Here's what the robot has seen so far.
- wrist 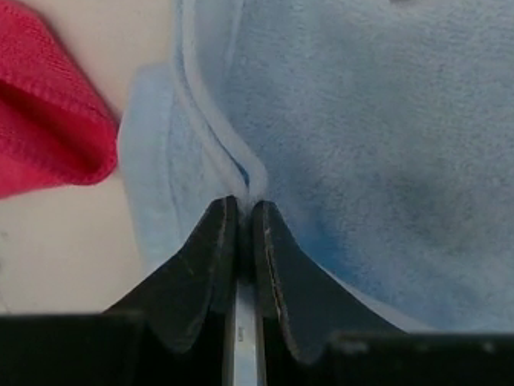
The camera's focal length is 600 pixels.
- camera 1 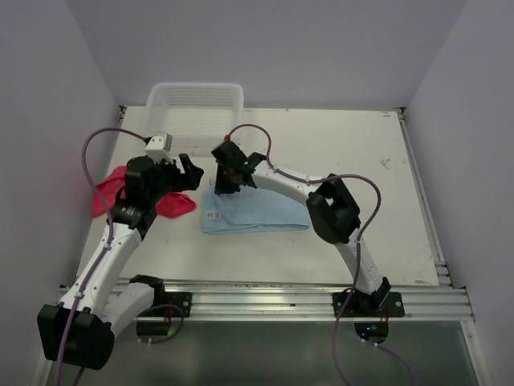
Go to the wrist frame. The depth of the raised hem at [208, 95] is 16.1 cm.
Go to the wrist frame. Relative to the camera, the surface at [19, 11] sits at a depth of 21.5 cm.
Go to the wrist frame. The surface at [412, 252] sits 17.3 cm from the camera.
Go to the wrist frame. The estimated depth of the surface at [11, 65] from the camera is 21.0 cm.
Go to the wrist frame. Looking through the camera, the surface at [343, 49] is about 15.8 cm away.
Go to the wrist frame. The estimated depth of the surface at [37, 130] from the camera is 22.2 cm.
